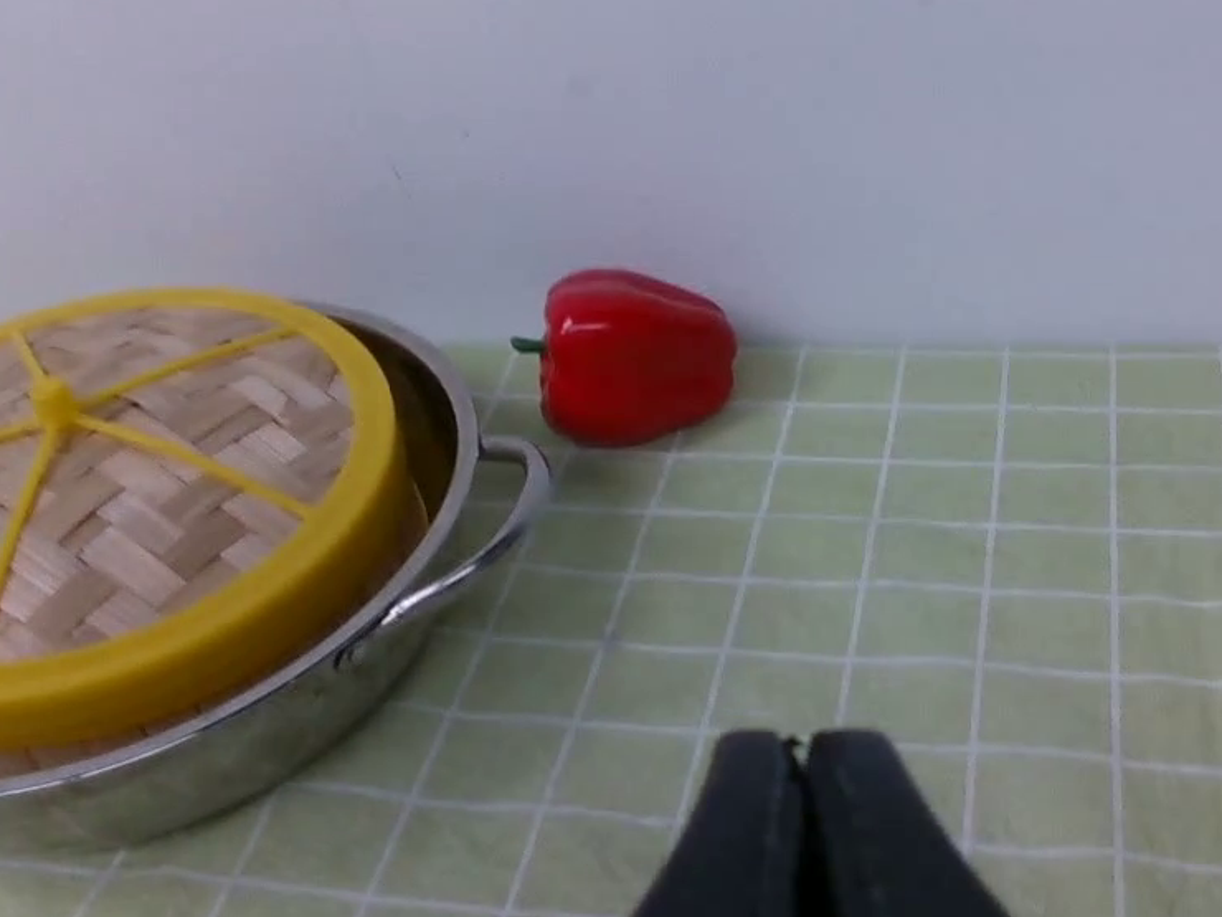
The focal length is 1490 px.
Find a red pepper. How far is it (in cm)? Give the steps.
Location: (634, 367)
Opposite edges: (541, 388), (721, 310)
Span in pixels = √((721 − 541)² + (388 − 310)²) = 196 px
Actual span ≈ 8.9 cm
Distance from the camera = focal length × actual span ÷ span in pixels = 1490 × 8.9 ÷ 196 = 67.7 cm
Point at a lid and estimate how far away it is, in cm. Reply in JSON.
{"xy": [78, 521], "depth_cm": 51.5}
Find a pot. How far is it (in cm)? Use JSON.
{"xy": [121, 797], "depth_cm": 47.8}
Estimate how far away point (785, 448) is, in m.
0.667
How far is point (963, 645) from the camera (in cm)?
56.0
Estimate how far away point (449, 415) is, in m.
0.587
